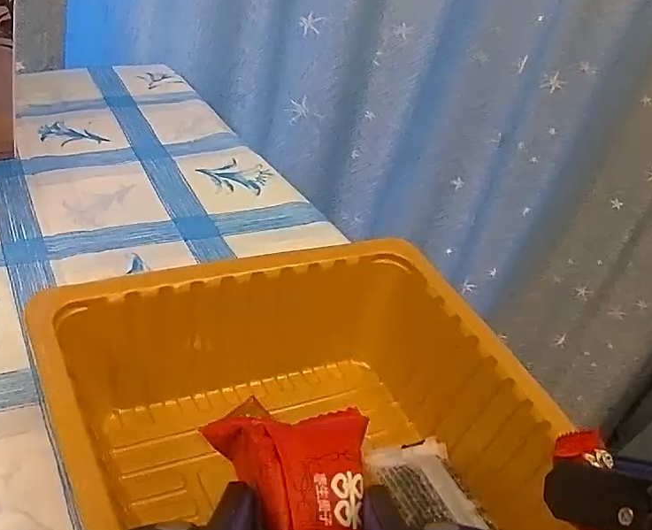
**Need depth of the spot at 105,48 from the camera. Give it in cm. Just the number.**
69.2

**Now find how far the spot at 371,251 is from the spot at 124,464. Give it in cm. Just the number.**
17.6

**How far is the spot at 384,319 located from the spot at 105,48 in cm? Just the number.**
50.5

**Is it the spot at 417,360 or the spot at 548,228 that's farther from the camera?**
spot at 548,228

**What's the range from the camera to the spot at 124,464 in cm? Just the number.**
29.5

**How much distance lies between the spot at 548,228 and the spot at 417,360, point to point in cm? Just the number.**
79.1

